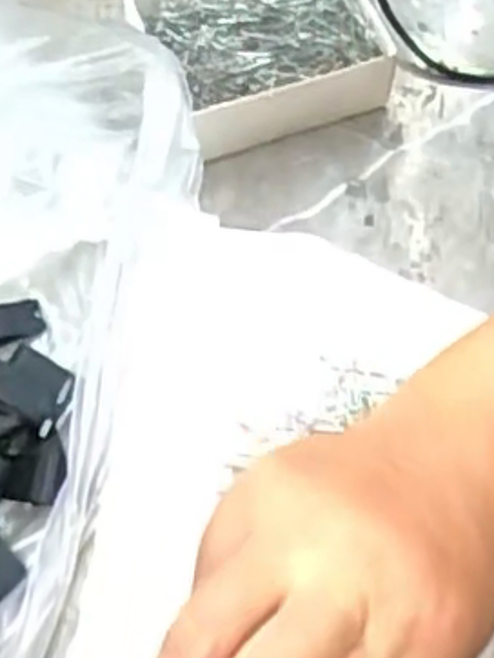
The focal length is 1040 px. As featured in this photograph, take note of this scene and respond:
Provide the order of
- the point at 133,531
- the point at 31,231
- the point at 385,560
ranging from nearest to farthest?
the point at 385,560, the point at 133,531, the point at 31,231

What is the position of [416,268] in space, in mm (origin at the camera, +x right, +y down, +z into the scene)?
(71, -25, 431)

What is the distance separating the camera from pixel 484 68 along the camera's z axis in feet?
1.55

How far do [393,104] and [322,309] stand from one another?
114mm

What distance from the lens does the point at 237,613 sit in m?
0.25

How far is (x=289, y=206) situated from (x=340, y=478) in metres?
0.19

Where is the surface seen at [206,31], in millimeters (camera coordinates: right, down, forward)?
(-18, -125, 426)

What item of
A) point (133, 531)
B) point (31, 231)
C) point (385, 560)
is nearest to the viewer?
point (385, 560)

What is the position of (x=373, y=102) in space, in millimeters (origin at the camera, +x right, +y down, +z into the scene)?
(57, -101, 455)

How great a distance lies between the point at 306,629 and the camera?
0.24 metres

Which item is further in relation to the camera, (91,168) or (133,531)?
(91,168)

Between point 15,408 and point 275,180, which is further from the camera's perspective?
point 275,180

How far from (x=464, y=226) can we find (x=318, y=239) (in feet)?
0.21

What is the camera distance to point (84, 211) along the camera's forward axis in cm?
42.5

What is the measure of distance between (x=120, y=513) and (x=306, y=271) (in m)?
0.12

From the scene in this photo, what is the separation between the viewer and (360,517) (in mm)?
263

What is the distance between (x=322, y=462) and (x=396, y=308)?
14.6 cm

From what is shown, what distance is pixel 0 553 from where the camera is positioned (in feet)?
1.23

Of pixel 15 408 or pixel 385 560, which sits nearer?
pixel 385 560

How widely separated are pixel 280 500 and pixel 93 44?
228 mm

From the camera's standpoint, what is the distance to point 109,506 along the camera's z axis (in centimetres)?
38.1

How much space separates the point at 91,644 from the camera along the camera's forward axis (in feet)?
1.22

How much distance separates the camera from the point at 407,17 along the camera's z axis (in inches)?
19.13
